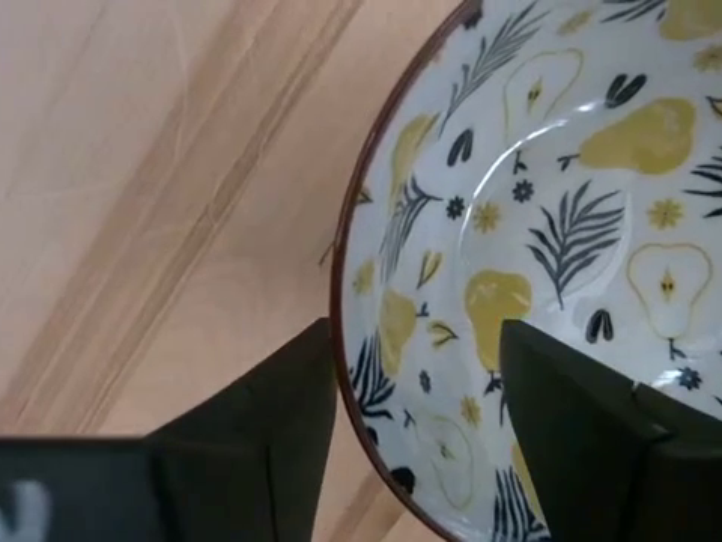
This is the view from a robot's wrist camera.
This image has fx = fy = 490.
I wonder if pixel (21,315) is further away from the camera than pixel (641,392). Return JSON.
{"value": true}

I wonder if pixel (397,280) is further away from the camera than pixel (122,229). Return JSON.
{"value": false}

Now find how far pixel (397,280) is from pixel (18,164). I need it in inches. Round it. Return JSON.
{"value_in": 4}

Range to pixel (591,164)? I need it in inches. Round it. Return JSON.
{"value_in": 4}

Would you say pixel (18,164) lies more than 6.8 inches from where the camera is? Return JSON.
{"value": false}

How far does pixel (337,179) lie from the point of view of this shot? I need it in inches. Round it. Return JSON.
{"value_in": 5}

